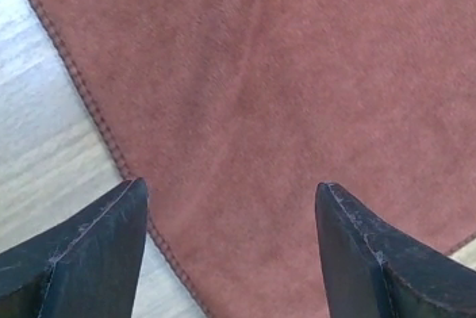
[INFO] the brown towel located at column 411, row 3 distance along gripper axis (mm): 136
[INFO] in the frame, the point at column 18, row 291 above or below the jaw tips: below
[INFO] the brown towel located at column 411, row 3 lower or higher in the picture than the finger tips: higher
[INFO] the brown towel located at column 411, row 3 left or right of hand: right
